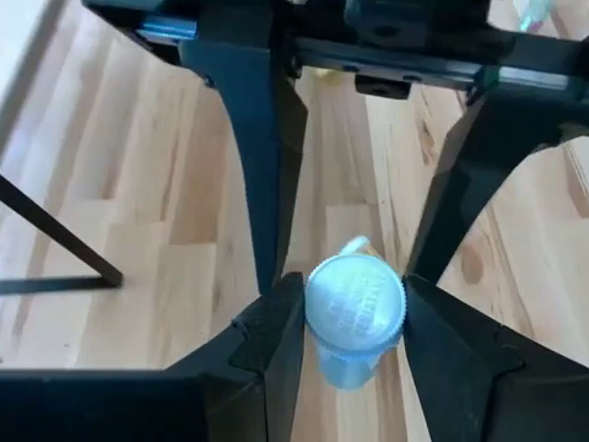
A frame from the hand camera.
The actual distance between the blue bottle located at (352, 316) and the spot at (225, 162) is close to 280 mm.
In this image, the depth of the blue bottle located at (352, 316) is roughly 89 mm.
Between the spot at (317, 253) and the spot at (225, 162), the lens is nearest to the spot at (317, 253).
